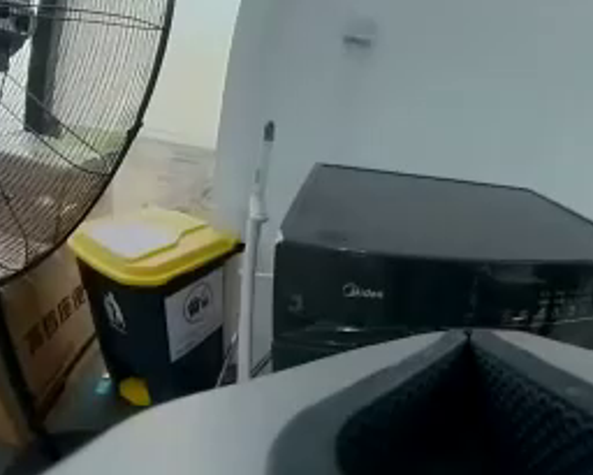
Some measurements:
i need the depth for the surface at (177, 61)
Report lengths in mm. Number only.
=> 1341
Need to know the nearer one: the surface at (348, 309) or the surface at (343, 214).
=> surface at (348, 309)
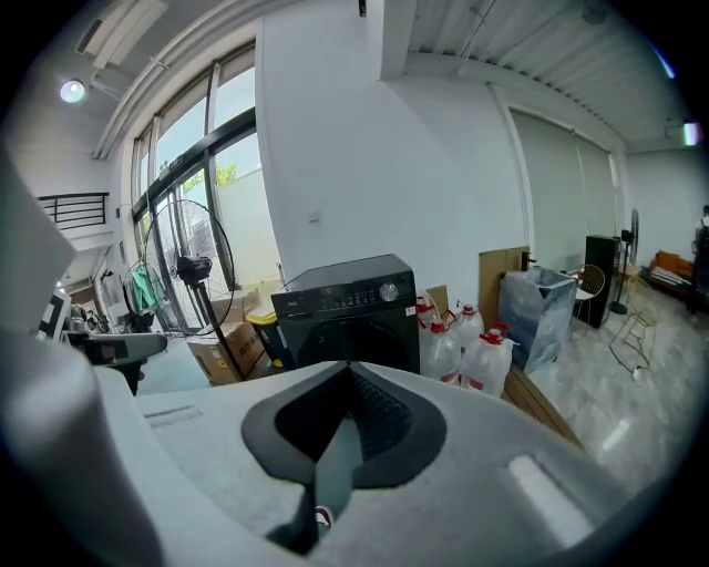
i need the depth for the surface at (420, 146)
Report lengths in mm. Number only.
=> 1046
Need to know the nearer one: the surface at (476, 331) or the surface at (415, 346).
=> surface at (415, 346)
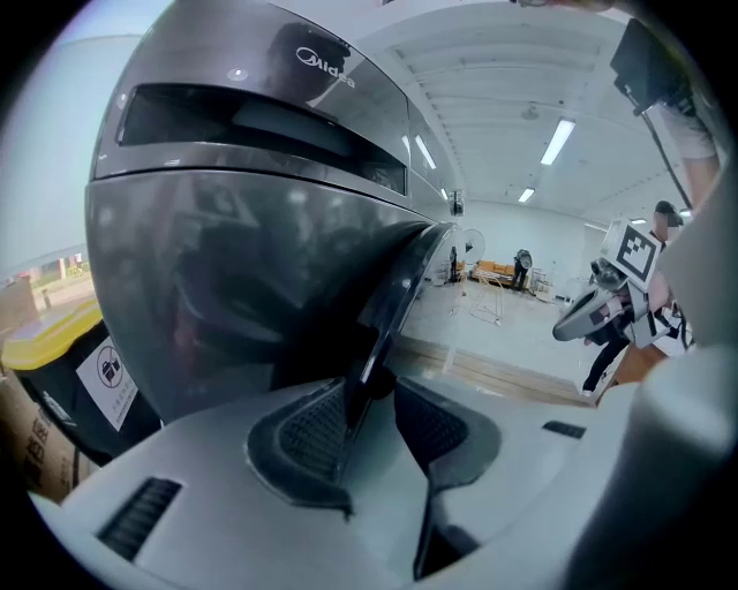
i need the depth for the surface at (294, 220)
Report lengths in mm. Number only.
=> 76
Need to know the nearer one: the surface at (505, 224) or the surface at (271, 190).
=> surface at (271, 190)
